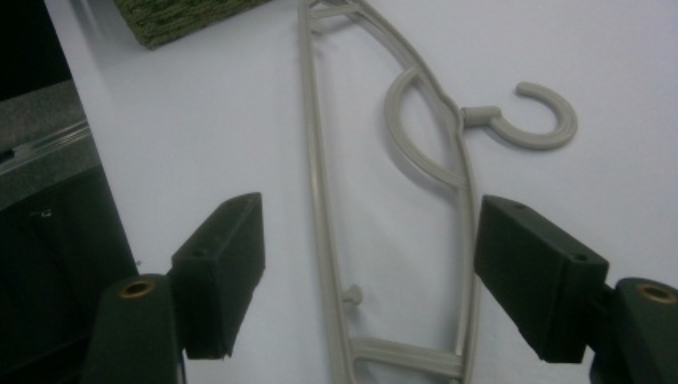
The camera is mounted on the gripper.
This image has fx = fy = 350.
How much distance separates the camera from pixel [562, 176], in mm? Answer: 223 mm
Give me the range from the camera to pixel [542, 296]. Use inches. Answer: 2.9 in
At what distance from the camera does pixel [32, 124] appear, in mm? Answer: 1247 mm
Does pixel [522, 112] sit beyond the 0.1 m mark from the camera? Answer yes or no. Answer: Yes
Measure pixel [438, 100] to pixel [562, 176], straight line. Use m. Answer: 0.100 m
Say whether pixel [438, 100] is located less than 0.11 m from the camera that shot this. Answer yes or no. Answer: No
